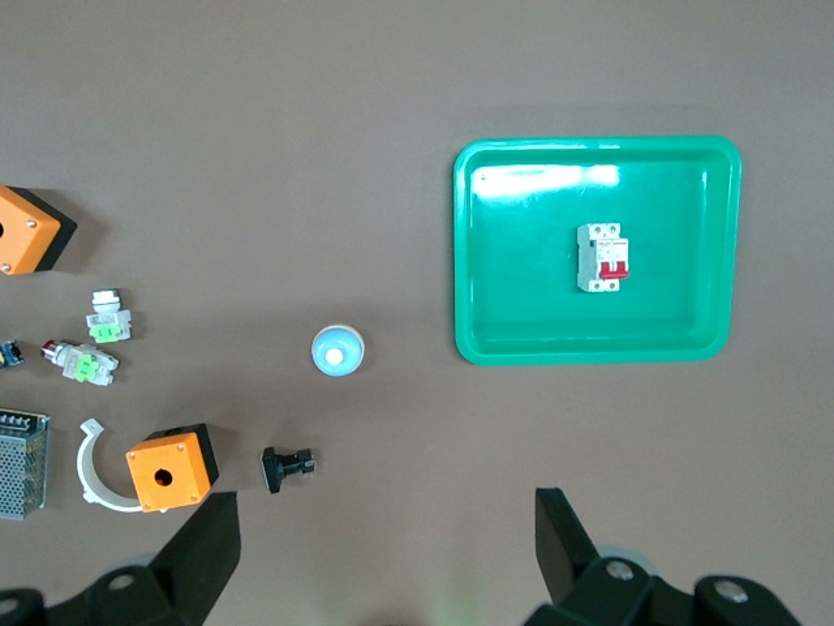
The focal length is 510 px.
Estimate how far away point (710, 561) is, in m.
0.691
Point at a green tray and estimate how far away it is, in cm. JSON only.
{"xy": [525, 192], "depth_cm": 60.5}
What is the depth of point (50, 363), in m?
0.634
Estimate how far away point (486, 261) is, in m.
0.618
